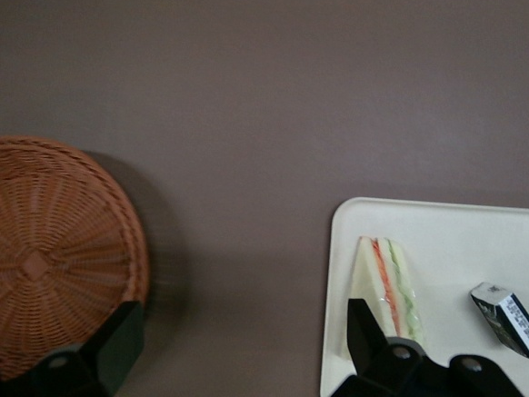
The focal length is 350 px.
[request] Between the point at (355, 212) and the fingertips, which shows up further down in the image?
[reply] In the image, the fingertips appear further down.
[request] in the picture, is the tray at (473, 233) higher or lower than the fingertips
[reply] In the picture, the tray at (473, 233) appears higher than the fingertips.
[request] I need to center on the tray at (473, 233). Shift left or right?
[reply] Relative to the gripper, the tray at (473, 233) is on the right.
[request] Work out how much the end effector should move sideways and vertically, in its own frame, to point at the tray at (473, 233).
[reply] To line the gripper up with the tray at (473, 233) in its own frame, it should move 23.2 cm right and 5.2 cm down.
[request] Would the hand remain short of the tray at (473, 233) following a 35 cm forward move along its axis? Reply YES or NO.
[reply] NO
